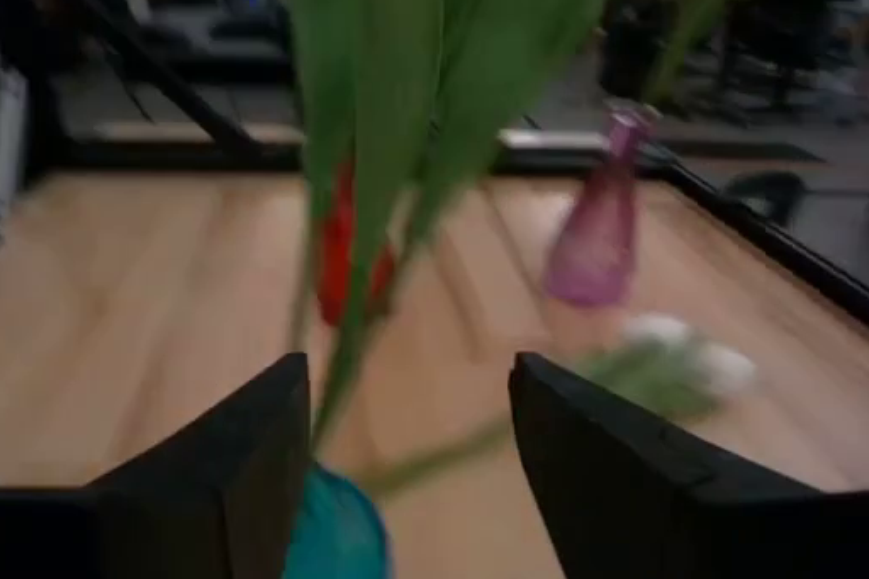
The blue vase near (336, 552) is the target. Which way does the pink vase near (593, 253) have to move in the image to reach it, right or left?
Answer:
Left.
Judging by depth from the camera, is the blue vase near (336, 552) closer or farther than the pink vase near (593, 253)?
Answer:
Closer.
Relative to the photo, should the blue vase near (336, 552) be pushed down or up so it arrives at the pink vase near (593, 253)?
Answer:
Up.
